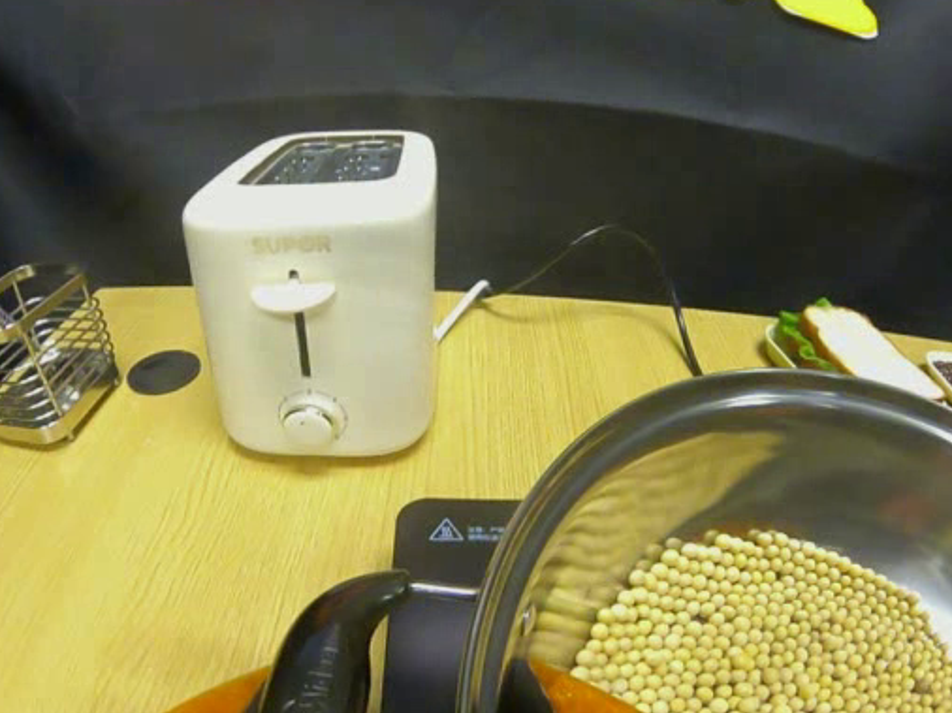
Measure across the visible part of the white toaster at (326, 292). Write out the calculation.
Physical span ≈ 10.7 cm
Edge pixels: (196, 292), (433, 292)
Span in the image = 433 - 196 = 237 px
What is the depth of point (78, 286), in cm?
30.0
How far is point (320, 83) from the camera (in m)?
0.428
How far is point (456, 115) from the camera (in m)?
0.453
